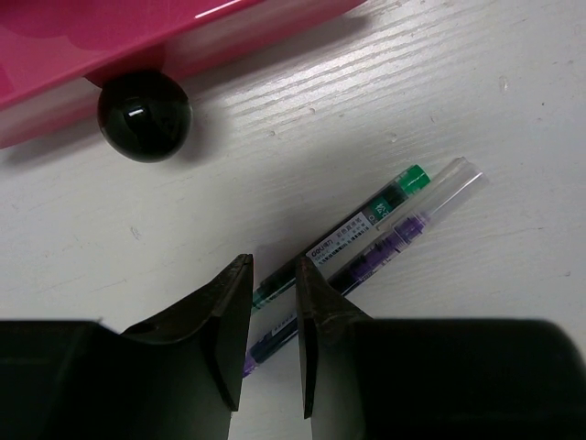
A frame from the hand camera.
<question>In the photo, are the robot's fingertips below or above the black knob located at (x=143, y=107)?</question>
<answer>In the photo, the robot's fingertips are below the black knob located at (x=143, y=107).</answer>
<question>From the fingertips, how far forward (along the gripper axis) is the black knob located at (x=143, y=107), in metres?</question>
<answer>Roughly 0.018 metres.</answer>
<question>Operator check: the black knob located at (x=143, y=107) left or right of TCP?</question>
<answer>Left, that's it.</answer>
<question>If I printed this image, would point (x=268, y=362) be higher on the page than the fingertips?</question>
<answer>No.</answer>
